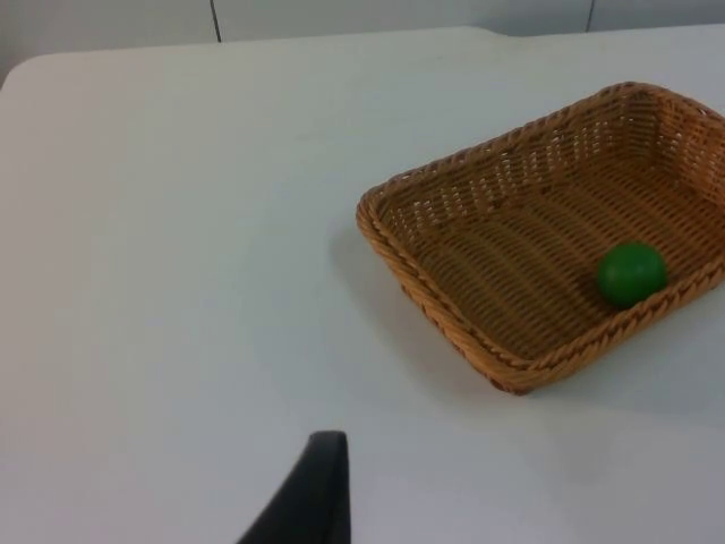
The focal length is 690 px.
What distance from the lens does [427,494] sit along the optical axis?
0.413 m

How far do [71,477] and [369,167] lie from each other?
0.344m

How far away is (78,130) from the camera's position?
0.656 meters

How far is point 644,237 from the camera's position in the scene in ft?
1.770

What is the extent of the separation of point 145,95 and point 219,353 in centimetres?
33.6

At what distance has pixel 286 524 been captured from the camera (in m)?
0.118

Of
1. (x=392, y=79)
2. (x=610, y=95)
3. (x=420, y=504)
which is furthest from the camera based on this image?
(x=392, y=79)

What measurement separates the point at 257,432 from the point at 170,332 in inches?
4.21

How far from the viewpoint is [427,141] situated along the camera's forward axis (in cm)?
63.9

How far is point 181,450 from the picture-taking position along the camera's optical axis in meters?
0.434

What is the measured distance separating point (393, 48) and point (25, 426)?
1.702 ft

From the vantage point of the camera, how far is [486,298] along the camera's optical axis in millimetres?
500

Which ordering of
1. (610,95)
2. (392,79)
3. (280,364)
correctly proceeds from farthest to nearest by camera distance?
1. (392,79)
2. (610,95)
3. (280,364)

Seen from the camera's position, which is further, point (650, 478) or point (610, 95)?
point (610, 95)

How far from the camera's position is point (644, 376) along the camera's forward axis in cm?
46.6

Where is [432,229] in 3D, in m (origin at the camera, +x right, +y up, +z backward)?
(0.050, 0.043, -0.535)

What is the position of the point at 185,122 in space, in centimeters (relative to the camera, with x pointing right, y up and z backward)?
(-17.3, 15.4, -66.4)

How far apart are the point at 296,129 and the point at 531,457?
37.7 cm

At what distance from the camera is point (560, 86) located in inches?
27.34

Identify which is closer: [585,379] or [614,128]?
[585,379]

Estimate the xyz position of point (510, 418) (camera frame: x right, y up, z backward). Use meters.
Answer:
(0.092, -0.086, -0.446)

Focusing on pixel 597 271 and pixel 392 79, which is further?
pixel 392 79

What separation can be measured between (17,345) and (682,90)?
63.2cm
